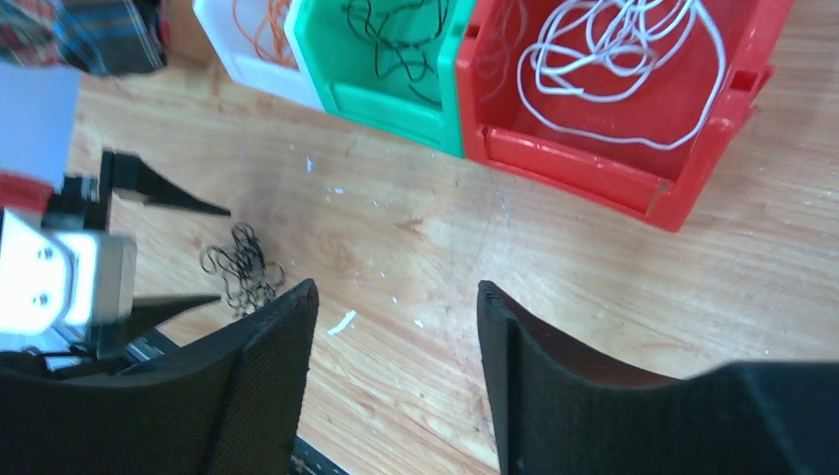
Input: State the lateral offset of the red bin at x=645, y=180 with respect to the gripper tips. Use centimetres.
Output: Best guess: 11.1 centimetres to the right.
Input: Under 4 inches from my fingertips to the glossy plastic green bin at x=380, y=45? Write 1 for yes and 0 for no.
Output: 0
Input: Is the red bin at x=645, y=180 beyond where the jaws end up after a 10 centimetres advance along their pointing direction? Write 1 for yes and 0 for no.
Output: 0
